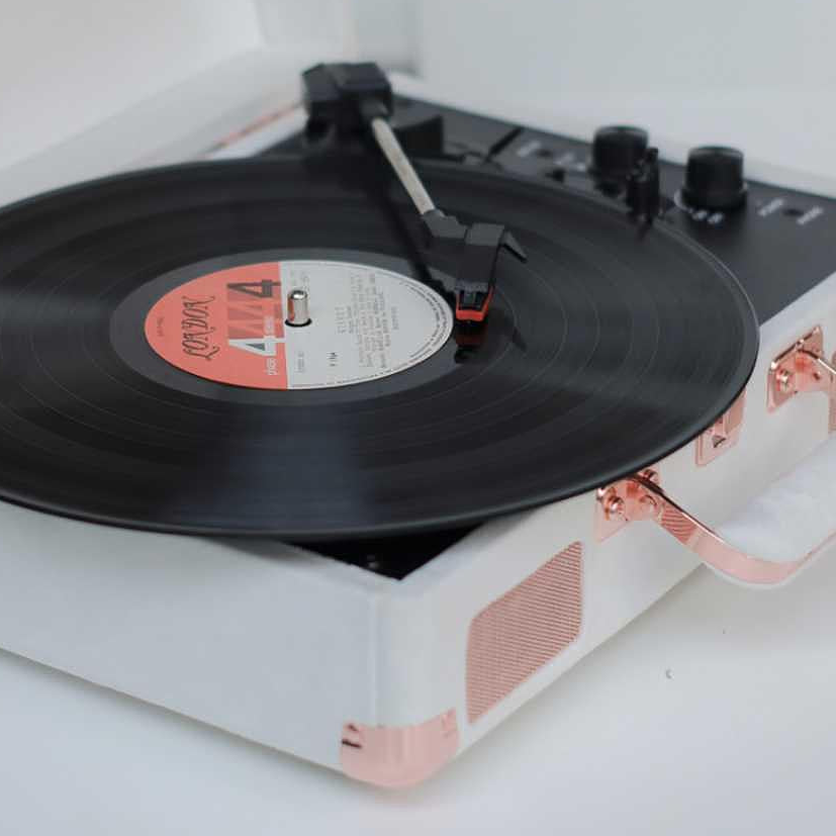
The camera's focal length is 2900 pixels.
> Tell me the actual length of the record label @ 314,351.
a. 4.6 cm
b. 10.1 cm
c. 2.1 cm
b.
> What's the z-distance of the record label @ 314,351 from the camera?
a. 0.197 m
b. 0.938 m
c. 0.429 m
b.
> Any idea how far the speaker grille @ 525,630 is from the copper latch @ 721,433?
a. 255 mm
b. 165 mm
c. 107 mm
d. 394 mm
c.
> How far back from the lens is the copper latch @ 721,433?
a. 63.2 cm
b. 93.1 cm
b.
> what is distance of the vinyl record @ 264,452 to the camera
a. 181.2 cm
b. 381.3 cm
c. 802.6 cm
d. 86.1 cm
d.
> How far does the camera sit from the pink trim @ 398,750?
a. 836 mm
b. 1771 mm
a.
